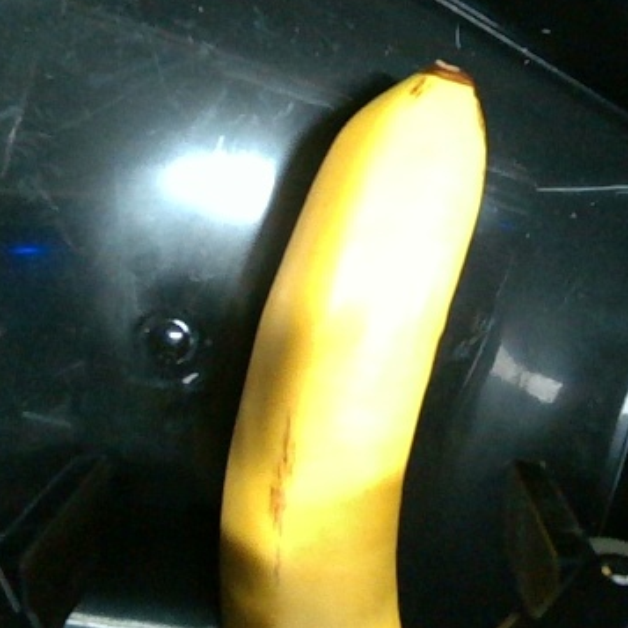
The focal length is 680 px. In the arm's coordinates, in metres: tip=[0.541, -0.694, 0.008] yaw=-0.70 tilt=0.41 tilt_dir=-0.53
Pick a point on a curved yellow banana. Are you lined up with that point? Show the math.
Curved yellow banana: pixel (347, 400)
Going straight down, the gripper lands at: (309, 506)
Offset right in the picture: about -0.001 m
Offset up in the picture: about 0.033 m
Picture right, in the arm's axes = (cos(yaw), sin(yaw)) = (cos(-0.70), sin(-0.70)) = (0.765, -0.644)
Picture up, in the arm's axes = (-sin(yaw), cos(yaw)) = (0.644, 0.765)
Move = offset right * picture right + offset up * picture up = -0.001 * (0.765, -0.644) + 0.033 * (0.644, 0.765) = (0.020, 0.026) m
New position = tip + move = (0.541, -0.694) + (0.020, 0.026) = (0.561, -0.668) m
Distance to move = sqrt(0.020^2 + 0.026^2) = 0.033 m
Lined up (within 0.02 m)? 0.033 >= 0.02, so no
